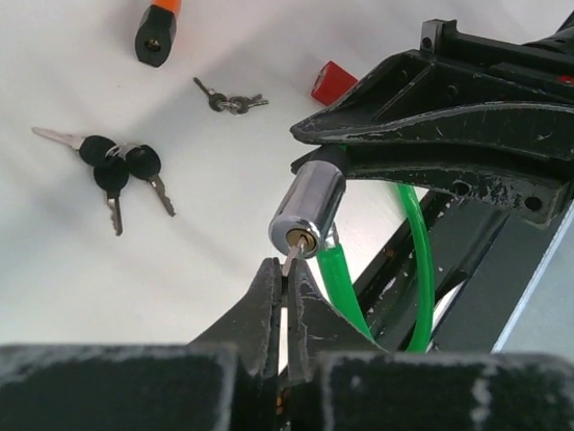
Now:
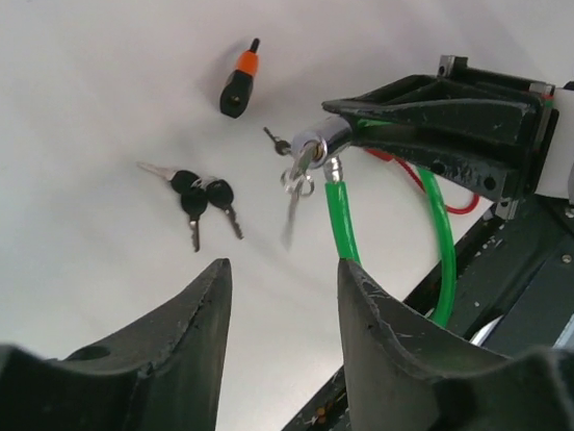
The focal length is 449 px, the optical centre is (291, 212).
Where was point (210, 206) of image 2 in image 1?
[132, 179]
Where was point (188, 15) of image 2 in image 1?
out of view
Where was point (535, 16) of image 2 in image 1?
out of view
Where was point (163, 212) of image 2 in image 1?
[72, 188]
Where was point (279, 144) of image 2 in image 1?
[213, 98]
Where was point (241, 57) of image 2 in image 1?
out of view
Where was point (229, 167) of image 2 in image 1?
[153, 127]
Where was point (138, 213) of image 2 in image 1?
[39, 192]
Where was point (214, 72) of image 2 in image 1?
[126, 7]
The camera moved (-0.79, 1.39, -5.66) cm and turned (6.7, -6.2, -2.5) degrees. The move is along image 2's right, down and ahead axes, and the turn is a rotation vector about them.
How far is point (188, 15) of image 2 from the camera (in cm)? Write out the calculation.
Match in image 1: out of view, so can't triangulate
Depth by eye ≈ 41.9 cm
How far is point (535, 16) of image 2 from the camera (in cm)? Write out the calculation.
Match in image 1: out of view, so can't triangulate
Depth by eye ≈ 58.5 cm
